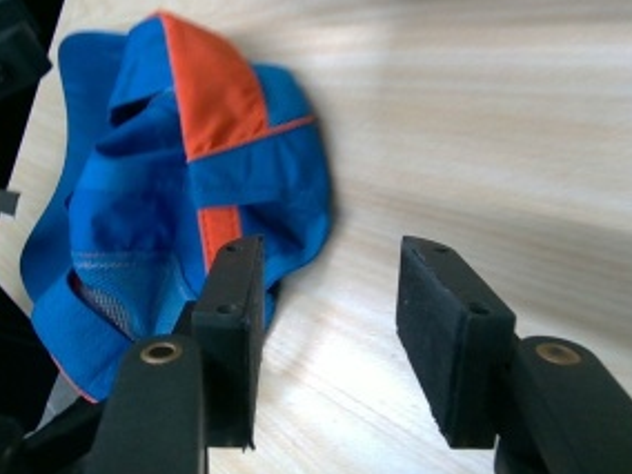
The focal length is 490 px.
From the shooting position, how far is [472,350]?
7.3 cm

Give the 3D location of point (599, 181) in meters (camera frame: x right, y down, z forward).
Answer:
(0.080, -0.016, 0.140)

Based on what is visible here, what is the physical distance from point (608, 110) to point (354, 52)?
0.099 metres

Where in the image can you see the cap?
(188, 165)

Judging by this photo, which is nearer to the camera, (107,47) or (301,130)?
(301,130)

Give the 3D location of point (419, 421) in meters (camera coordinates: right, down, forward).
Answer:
(0.034, 0.060, 0.158)

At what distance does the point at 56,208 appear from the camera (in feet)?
1.002

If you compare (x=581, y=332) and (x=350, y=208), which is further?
(x=350, y=208)

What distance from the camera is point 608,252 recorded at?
136 mm

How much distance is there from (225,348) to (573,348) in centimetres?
5.1

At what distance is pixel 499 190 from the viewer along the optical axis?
6.16 inches

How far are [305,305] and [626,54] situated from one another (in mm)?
132

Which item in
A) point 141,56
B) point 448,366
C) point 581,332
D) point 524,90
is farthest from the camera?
point 141,56

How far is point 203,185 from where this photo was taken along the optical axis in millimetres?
178

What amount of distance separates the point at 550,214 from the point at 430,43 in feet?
0.257

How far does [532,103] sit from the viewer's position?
15.5 centimetres

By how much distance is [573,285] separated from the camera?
0.458ft

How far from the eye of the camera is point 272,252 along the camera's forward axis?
0.616 feet
